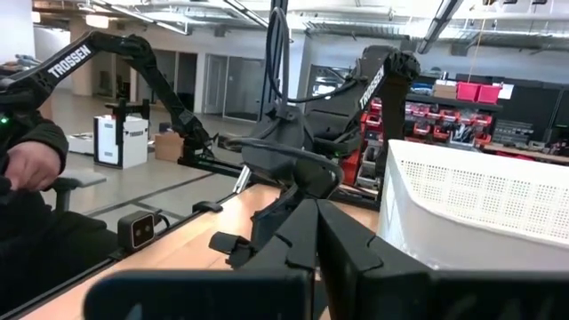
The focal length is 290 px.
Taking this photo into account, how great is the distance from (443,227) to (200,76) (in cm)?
481.9

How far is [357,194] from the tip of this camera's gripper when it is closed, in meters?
0.689

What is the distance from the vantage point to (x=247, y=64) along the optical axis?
4435 millimetres

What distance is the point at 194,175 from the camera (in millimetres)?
3169

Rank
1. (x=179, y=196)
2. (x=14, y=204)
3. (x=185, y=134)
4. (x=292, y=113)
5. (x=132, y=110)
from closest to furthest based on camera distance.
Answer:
(x=292, y=113), (x=14, y=204), (x=185, y=134), (x=179, y=196), (x=132, y=110)

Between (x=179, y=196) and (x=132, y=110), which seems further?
(x=132, y=110)

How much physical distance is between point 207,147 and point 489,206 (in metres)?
0.722

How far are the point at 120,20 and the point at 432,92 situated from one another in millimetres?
4704

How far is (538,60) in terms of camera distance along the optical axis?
3592 millimetres

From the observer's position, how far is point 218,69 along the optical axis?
4.492m

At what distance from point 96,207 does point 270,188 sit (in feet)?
6.447

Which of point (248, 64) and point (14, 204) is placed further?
point (248, 64)

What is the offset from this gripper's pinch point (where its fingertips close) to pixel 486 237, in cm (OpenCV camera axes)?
(7.5, 1.4, 1.2)

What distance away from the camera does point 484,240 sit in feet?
0.399

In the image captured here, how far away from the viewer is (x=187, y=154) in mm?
870

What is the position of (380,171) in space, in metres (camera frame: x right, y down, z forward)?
(0.246, 0.027, 0.739)

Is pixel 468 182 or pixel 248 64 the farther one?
pixel 248 64

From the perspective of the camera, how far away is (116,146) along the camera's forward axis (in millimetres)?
2912

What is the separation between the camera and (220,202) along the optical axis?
2.104ft

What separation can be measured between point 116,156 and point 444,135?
299.7 centimetres

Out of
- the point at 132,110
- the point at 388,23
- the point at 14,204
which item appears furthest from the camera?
the point at 388,23

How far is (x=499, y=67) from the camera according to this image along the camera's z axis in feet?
12.138

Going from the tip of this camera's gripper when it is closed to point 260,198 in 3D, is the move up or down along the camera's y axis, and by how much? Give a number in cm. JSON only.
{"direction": "down", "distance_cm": 7.2}

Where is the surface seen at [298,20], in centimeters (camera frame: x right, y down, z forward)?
(19.3, -207.2, 426.0)

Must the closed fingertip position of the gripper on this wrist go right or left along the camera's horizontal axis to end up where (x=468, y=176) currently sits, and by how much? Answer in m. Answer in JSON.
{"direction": "right", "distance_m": 0.222}

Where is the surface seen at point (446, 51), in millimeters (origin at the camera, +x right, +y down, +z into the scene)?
(2188, -1482, 3871)

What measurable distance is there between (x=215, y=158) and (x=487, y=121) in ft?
5.941
